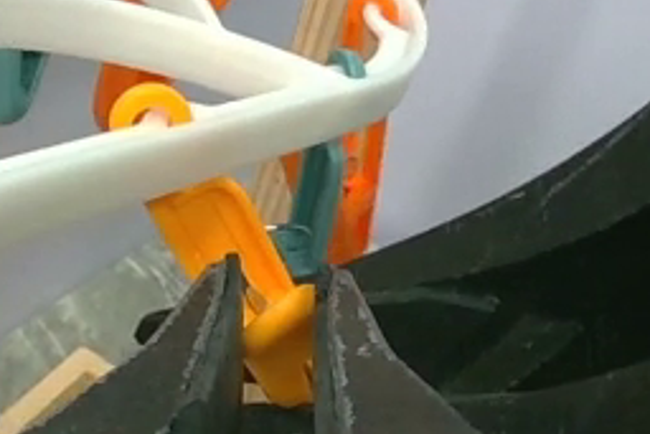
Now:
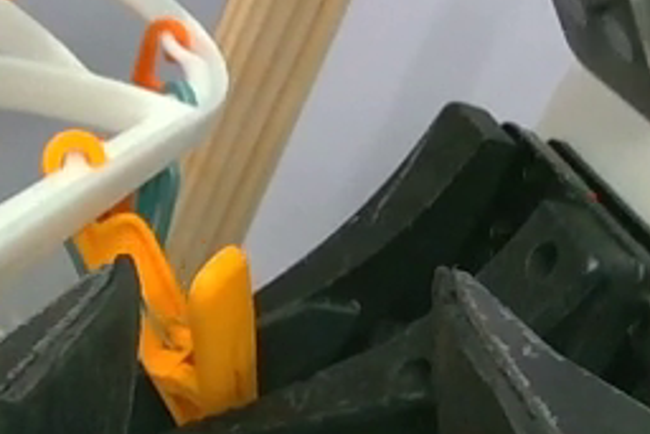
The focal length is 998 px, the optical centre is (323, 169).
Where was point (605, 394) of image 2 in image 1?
on the gripper
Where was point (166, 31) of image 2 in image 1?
moved
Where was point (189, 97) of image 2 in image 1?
moved
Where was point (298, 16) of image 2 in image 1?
out of view
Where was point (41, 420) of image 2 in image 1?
on the gripper
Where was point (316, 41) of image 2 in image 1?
out of view
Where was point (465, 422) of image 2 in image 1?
on the gripper
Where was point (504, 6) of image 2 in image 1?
out of view
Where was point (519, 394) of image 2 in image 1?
on the gripper
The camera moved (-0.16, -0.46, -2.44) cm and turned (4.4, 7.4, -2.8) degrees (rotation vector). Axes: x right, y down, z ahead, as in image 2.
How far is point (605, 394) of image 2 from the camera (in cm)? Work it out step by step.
In image 1: it moves with the camera, so can't triangulate
Estimated depth ~ 9.6 cm
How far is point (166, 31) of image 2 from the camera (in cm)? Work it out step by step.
In image 1: it moved, so can't triangulate
Estimated depth ~ 19.7 cm
